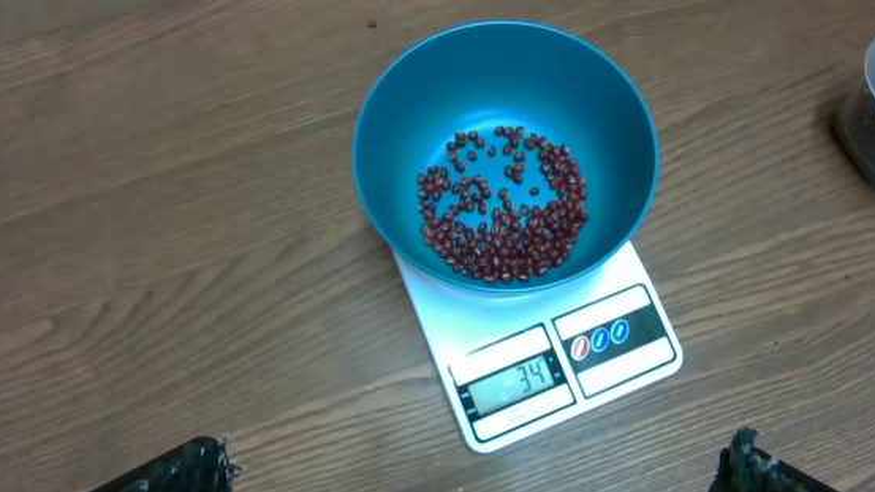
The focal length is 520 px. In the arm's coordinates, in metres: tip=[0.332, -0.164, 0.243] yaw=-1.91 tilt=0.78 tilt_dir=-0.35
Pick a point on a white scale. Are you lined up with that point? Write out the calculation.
White scale: pixel (605, 339)
Spot straight below the gripper: (472, 460)
Offset right in the image ≈ 0.085 m
Offset up in the image ≈ 0.075 m
Image right, in the arm's axes = (cos(yaw), sin(yaw)) = (cos(-1.91), sin(-1.91)) = (-0.333, -0.943)
Image up, in the arm's axes = (-sin(yaw), cos(yaw)) = (0.943, -0.333)
Move = offset right * image right + offset up * image up = 0.085 * (-0.333, -0.943) + 0.075 * (0.943, -0.333) = (0.042, -0.105) m
New position = tip + move = (0.332, -0.164) + (0.042, -0.105) = (0.374, -0.269) m
Distance to move = sqrt(0.042^2 + (-0.105)^2) = 0.113 m
Lined up (within 0.02 m)? 0.113 >= 0.02, so no
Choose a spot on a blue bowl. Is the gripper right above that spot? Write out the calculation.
Blue bowl: pixel (401, 144)
Spot straight below the gripper: (472, 460)
Offset right in the image ≈ -0.047 m
Offset up in the image ≈ 0.188 m
Image right, in the arm's axes = (cos(yaw), sin(yaw)) = (cos(-1.91), sin(-1.91)) = (-0.333, -0.943)
Image up, in the arm's axes = (-sin(yaw), cos(yaw)) = (0.943, -0.333)
Move = offset right * image right + offset up * image up = -0.047 * (-0.333, -0.943) + 0.188 * (0.943, -0.333) = (0.193, -0.018) m
New position = tip + move = (0.332, -0.164) + (0.193, -0.018) = (0.525, -0.182) m
Distance to move = sqrt(0.193^2 + (-0.018)^2) = 0.194 m
Lined up (within 0.02 m)? 0.194 >= 0.02, so no
